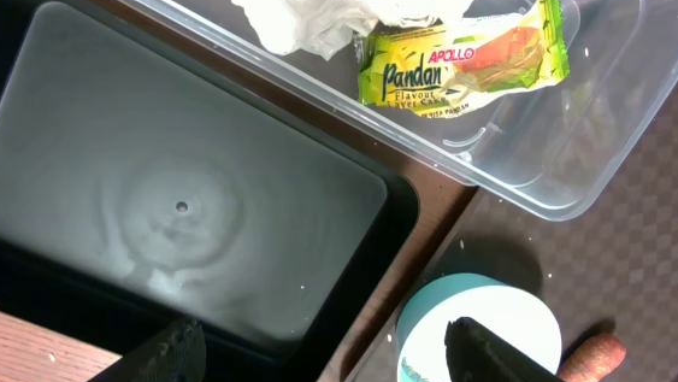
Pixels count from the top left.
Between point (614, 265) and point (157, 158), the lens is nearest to point (157, 158).
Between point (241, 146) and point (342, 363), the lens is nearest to point (241, 146).
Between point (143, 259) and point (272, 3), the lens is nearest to point (272, 3).
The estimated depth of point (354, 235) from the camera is 0.288 m.
